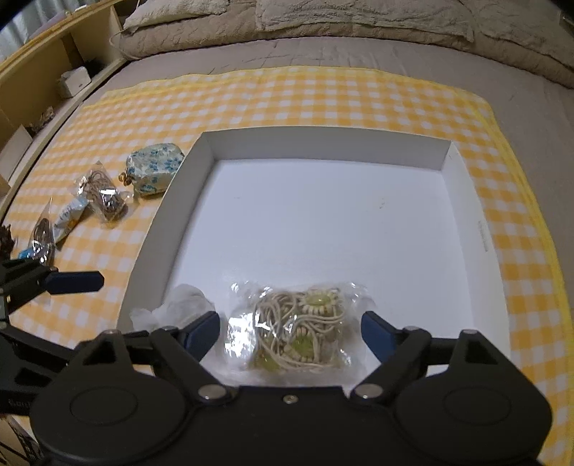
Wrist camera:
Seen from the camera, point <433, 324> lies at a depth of two hundred seventeen millimetres.
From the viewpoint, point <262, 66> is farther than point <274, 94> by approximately seventy-nine millimetres.
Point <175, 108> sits four hundred fifty-five millimetres from the camera.
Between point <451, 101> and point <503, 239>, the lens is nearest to point <503, 239>.
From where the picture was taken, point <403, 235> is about two hundred sixty-six millimetres away.
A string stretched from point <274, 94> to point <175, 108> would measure two hundred eight millimetres.
